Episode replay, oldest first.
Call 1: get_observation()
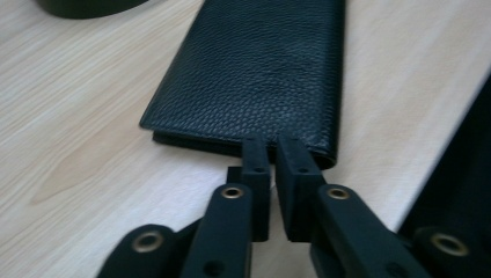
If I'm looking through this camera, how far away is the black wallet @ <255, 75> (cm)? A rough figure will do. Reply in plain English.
About 13 cm from the camera.
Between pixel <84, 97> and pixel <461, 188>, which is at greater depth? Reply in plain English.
Pixel <84, 97> is deeper.
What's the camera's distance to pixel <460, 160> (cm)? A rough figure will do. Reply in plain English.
Depth: 11 cm.
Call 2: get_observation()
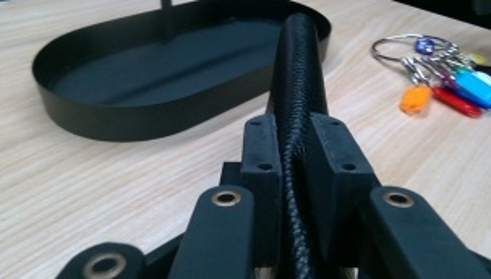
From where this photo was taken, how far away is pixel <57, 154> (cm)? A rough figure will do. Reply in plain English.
About 24 cm.
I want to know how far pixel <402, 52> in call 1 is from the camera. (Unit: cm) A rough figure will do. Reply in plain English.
Roughly 15 cm from the viewpoint.
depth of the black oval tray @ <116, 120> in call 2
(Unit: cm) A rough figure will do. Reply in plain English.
24 cm, roughly.
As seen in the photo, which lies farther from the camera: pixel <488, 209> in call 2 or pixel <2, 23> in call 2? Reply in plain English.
The more distant is pixel <2, 23> in call 2.
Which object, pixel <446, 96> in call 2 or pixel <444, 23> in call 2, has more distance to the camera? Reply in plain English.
Pixel <444, 23> in call 2, I'd say.
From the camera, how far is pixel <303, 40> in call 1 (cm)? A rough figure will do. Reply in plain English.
14 cm or so.
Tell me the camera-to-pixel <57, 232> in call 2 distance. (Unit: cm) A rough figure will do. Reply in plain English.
Looks like 19 cm.
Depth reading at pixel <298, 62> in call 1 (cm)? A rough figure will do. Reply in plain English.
Approximately 13 cm.
